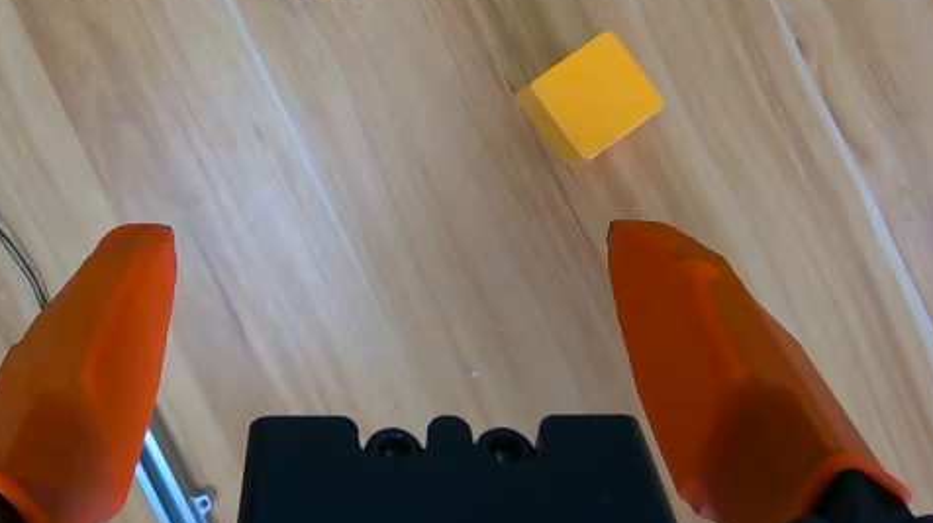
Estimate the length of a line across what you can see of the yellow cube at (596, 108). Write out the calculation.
True size: about 3.8 cm
Opposite edges: (562, 60), (619, 140)
Apparent size = sqrt((619 - 562)^2 + (140 - 60)^2) = 98 px
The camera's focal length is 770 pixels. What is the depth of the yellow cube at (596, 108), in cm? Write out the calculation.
Depth = focal length * true size / apparent size = 770 * 3.8 / 98 = 29.9 cm
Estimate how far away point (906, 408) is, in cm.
34.1
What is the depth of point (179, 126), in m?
0.348
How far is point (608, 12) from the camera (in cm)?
34.0
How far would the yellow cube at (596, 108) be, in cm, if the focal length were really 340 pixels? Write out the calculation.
Depth = focal length * true size / apparent size = 340 * 3.8 / 98 = 13.2 cm
